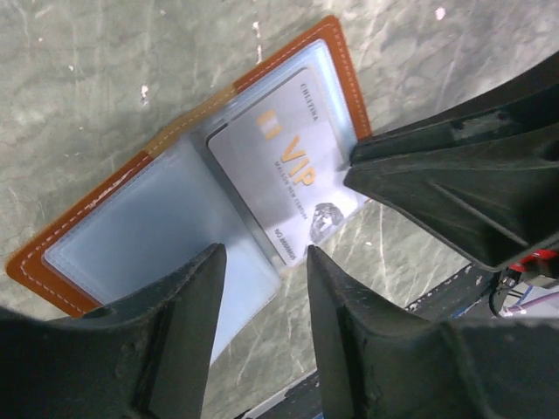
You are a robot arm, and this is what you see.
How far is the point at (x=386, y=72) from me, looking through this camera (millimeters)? 182 millimeters
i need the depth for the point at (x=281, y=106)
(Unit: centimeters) 15.1 centimeters
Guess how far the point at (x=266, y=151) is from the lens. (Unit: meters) 0.154 meters
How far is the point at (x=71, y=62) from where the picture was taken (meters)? 0.107 meters
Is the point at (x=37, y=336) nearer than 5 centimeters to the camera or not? yes
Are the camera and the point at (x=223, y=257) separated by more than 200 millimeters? no
